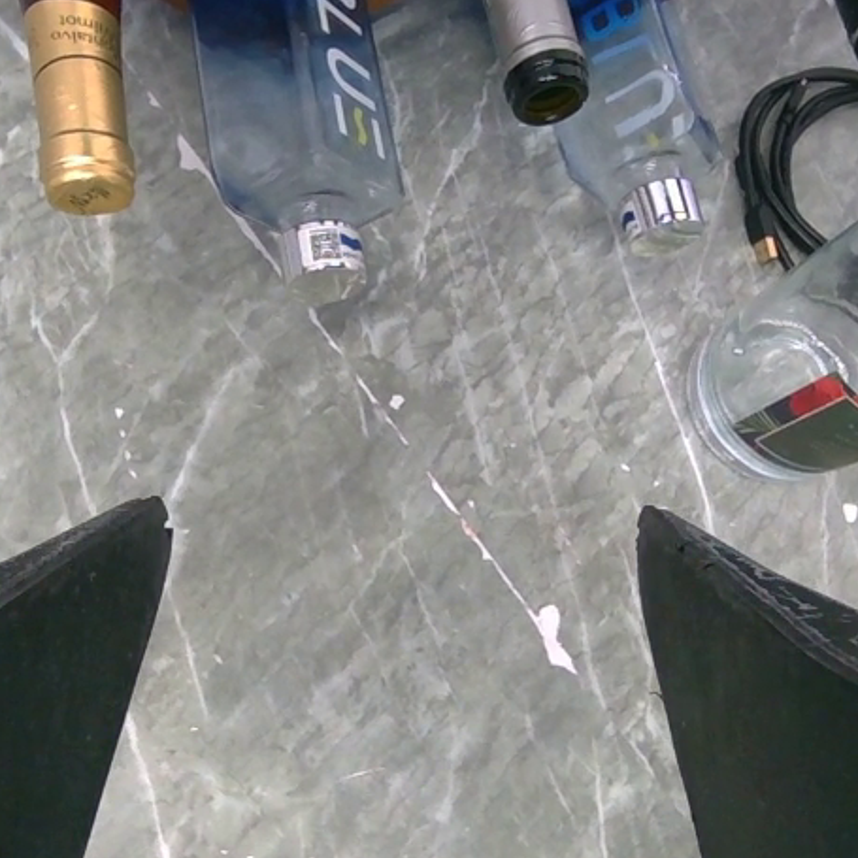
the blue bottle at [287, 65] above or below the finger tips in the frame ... Above.
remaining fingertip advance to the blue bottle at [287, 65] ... 9.2 in.
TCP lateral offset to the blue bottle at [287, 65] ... Left by 2.1 in.
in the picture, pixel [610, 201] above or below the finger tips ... Above.
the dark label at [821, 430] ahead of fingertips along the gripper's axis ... 5.4 in.
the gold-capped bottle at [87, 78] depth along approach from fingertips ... 6.6 in.
